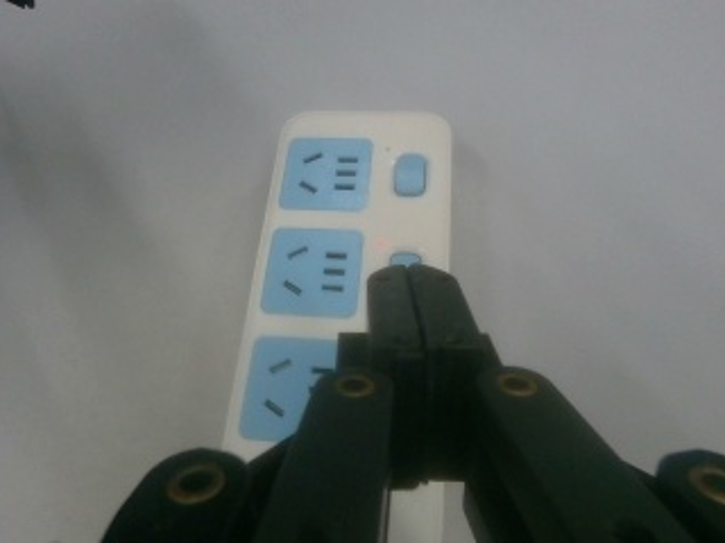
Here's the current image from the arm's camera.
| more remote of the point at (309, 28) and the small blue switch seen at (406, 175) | point at (309, 28) |
